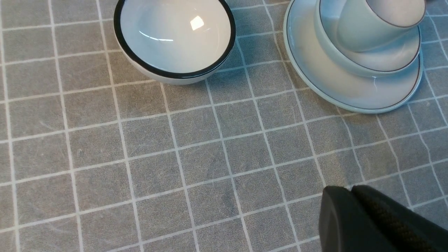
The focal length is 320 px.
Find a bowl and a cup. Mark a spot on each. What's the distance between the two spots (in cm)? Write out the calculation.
Bowl: pixel (175, 33), depth ≈ 32.5 cm
Cup: pixel (375, 20), depth ≈ 30.5 cm
Gap across the image ≈ 19.6 cm
Depth gap = 32.5 - 30.5 = 2.0 cm
Straight-line distance = √(gap across the image² + depth gap²) = √(19.6² + 2.0²) = 19.7 cm
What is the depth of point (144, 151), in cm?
30.9
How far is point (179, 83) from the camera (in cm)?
30.0
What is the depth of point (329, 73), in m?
0.361
